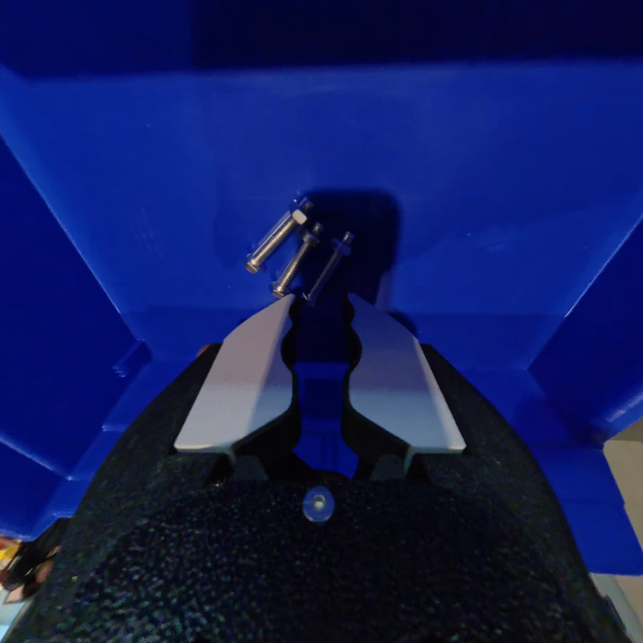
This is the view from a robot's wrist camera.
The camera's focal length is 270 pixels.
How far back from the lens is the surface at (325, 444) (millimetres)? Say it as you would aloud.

one hundred fifty-one millimetres

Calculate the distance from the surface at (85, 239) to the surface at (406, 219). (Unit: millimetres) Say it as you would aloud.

one hundred fifty-five millimetres

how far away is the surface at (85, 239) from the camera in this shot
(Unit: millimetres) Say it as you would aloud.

one hundred thirty-three millimetres

